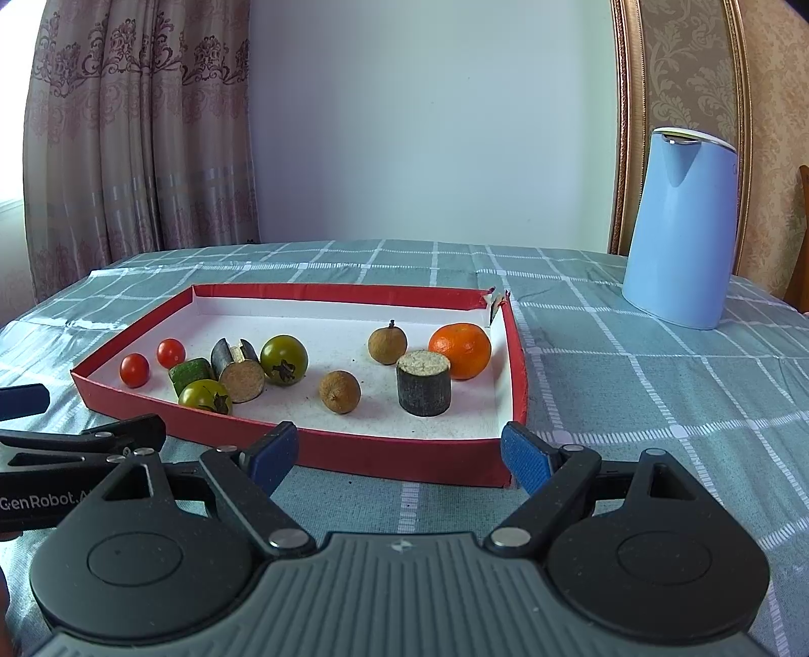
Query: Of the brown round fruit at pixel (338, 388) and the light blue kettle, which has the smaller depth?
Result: brown round fruit
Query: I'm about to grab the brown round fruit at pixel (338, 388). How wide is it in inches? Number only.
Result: 1.1
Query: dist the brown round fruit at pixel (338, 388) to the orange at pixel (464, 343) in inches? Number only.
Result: 3.6
